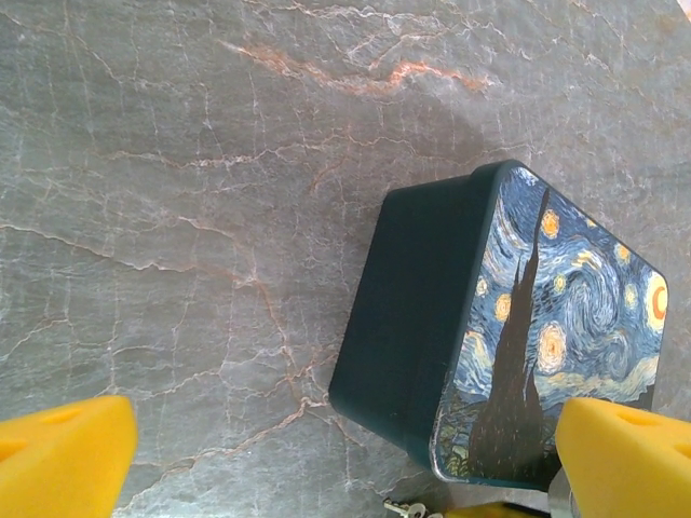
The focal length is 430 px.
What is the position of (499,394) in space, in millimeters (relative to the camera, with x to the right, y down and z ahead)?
(63, 53, 168)

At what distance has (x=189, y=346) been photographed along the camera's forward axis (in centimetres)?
17.5

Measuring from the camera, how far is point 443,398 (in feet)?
0.496

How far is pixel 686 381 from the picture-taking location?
463mm

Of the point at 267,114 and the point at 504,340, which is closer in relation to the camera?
the point at 504,340

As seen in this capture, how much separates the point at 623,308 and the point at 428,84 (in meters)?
0.164

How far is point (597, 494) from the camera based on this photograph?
8.1 centimetres

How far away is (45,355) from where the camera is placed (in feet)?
0.486

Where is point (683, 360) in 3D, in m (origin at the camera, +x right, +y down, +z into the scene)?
(0.375, 0.110, 0.459)

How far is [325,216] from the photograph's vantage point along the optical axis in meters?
0.211

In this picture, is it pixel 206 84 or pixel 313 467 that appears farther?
pixel 313 467

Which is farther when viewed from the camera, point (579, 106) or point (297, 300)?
point (579, 106)

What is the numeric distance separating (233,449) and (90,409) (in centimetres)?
11.6

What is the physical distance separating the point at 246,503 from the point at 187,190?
140 millimetres

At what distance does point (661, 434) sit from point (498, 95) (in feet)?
0.851

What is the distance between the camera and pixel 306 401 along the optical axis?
205 millimetres

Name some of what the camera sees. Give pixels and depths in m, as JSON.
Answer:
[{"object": "starry-night box", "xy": [432, 314], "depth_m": 0.170}]

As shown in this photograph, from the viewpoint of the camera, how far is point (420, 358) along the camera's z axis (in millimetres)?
167
